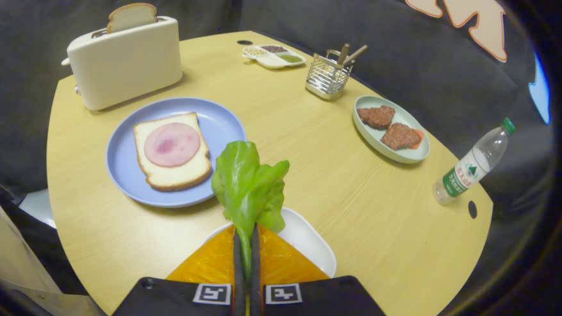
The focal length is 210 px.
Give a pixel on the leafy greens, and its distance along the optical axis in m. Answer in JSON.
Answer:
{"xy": [250, 185], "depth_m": 0.146}

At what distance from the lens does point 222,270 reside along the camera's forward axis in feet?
0.287

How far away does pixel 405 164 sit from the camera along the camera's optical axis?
0.371 metres

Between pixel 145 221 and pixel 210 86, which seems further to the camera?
pixel 210 86

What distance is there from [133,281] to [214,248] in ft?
0.551

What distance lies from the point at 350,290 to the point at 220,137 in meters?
0.286

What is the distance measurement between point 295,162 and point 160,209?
0.210m

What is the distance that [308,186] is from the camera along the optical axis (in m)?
0.304

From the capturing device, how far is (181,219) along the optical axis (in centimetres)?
22.5

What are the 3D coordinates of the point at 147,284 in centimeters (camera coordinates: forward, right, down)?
(5.9, -5.2, 6.3)

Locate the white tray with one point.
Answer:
(313, 241)

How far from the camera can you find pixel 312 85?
45.1cm

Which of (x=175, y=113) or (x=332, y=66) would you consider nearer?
(x=175, y=113)

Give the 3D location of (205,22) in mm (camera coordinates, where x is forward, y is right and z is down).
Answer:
(701, -312, -686)

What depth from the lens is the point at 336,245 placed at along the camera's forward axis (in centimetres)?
25.0

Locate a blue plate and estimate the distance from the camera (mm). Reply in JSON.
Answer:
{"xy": [227, 122], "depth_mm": 315}

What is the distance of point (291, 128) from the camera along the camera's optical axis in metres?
0.377

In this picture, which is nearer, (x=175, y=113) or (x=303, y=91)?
(x=175, y=113)

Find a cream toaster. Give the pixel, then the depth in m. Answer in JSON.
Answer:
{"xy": [124, 63], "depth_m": 0.256}

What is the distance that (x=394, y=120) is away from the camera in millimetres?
449

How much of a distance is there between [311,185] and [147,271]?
25.6 centimetres
